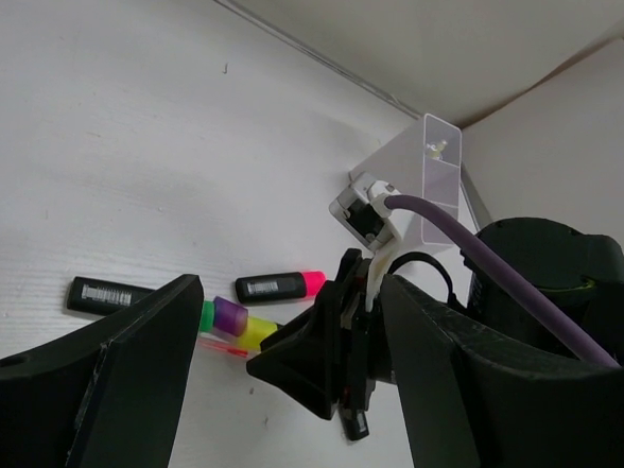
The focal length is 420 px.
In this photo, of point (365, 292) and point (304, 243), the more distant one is point (304, 243).
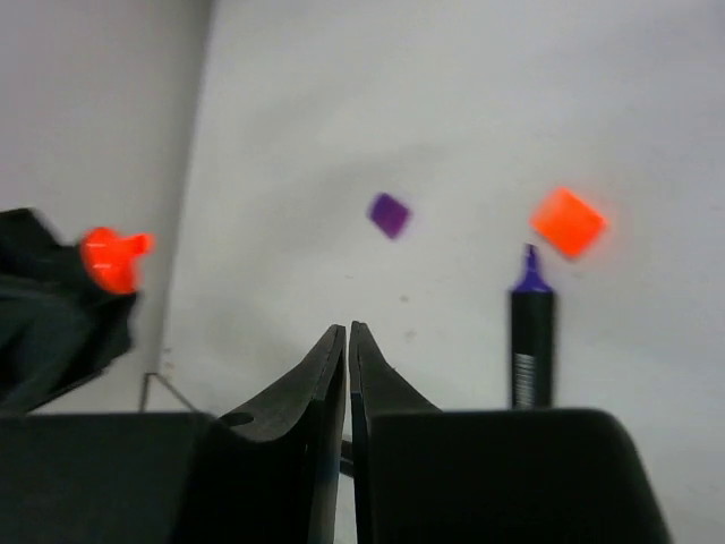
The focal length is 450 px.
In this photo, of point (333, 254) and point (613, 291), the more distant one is point (333, 254).
